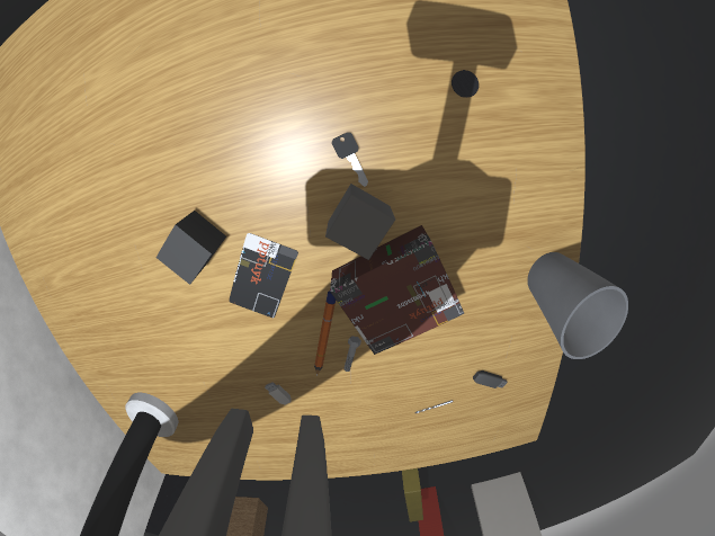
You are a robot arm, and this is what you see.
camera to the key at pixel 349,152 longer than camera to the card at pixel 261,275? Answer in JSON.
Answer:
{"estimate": false}
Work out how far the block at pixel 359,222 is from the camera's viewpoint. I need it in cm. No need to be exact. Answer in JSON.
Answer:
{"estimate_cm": 27}
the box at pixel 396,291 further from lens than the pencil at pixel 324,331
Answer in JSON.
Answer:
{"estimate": false}
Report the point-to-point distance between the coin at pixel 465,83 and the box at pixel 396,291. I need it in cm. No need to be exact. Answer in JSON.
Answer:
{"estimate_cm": 19}
